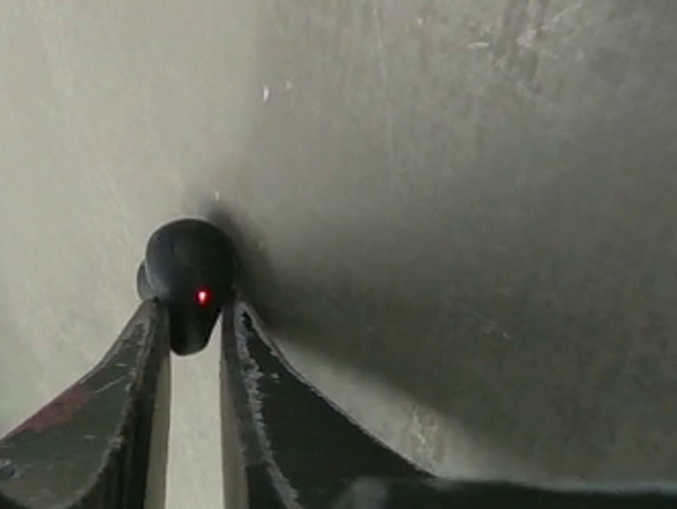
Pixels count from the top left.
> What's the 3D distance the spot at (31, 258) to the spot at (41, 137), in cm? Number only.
5.5
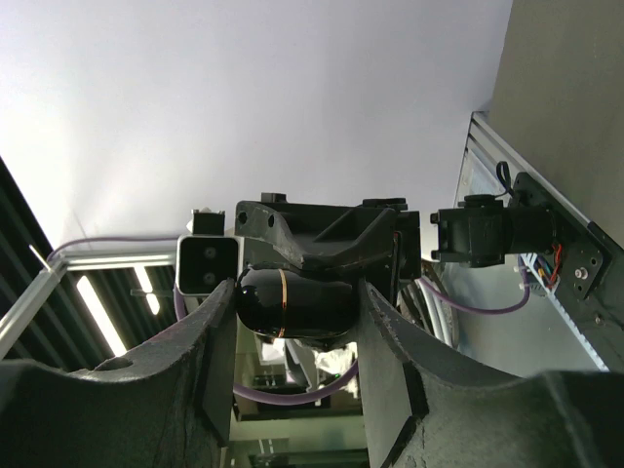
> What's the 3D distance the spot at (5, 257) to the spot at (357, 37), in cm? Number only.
230.2
